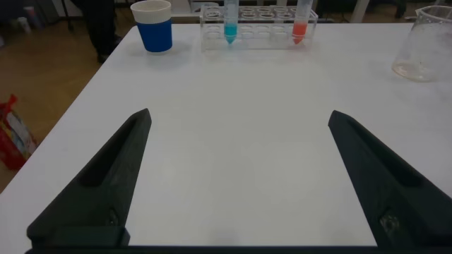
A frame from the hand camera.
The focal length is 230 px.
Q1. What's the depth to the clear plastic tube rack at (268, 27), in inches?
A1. 21.4 inches

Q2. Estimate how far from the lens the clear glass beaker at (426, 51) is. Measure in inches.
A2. 14.7 inches

